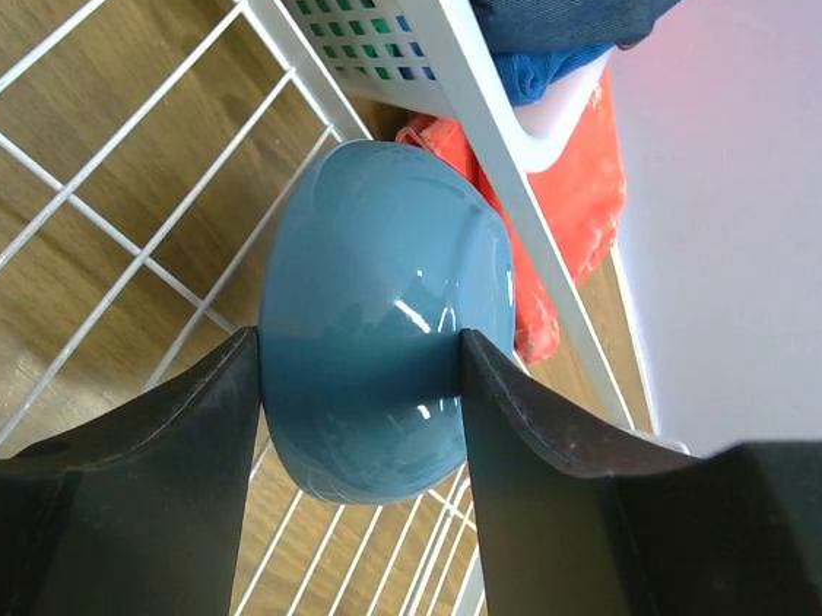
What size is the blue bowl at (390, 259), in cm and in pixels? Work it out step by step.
Actual size ≈ 9.9 cm
Edges: (386, 143), (386, 502)
Size in pixels = 502 - 143 = 359 px
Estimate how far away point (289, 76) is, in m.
0.196
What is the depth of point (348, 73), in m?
0.243
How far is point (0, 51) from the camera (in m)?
0.167
